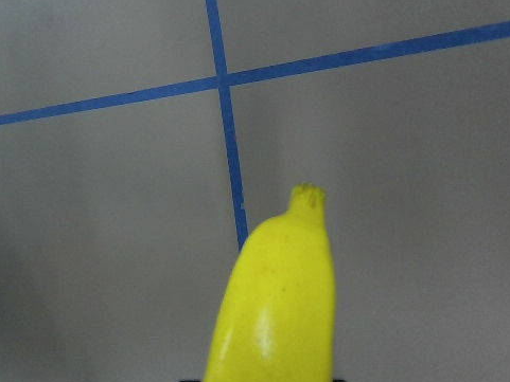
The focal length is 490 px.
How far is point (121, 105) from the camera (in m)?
0.448
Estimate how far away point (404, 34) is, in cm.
33.2
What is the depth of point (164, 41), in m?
0.420
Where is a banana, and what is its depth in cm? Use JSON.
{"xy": [274, 331], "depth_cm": 14.1}
